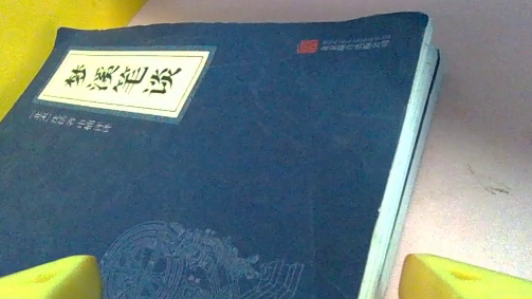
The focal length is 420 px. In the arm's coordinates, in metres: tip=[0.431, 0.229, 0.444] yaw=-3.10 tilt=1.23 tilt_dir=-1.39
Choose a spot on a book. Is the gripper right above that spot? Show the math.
Book: at (232, 163)
Spot straight below the gripper: (262, 288)
Error right in the image ≈ -0.008 m
Error up in the image ≈ 0.037 m
Image right, in the arm's axes = (cos(yaw), sin(yaw)) = (cos(-3.10), sin(-3.10)) = (-0.999, -0.042)
Image up, in the arm's axes = (-sin(yaw), cos(yaw)) = (0.042, -0.999)
Move = error right · image right + error up · image up = -0.008 · (-0.999, -0.042) + 0.037 · (0.042, -0.999) = (0.010, -0.037) m
New position = tip + move = (0.431, 0.229) + (0.010, -0.037) = (0.441, 0.192) m
Length of the move = √(0.010² + (-0.037)²) = 0.038 m
Lined up (within 0.02 m)? 0.038 ≥ 0.02, so no
